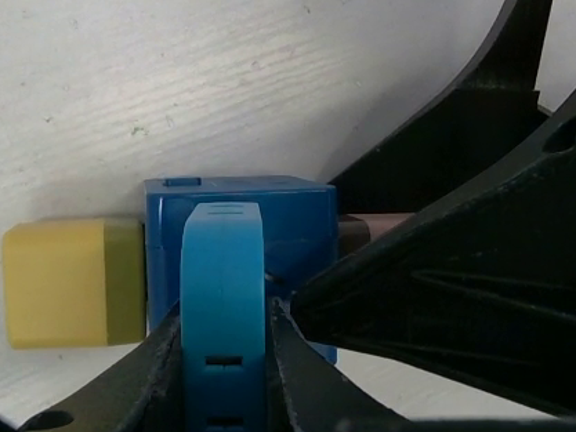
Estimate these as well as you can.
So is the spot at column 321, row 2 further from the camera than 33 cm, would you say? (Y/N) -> N.
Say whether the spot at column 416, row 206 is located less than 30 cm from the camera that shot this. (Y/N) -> Y.
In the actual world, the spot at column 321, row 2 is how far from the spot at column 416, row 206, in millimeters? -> 94
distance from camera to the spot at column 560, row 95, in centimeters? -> 26.5
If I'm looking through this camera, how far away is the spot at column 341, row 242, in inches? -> 7.1
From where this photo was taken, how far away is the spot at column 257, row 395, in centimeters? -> 10.3
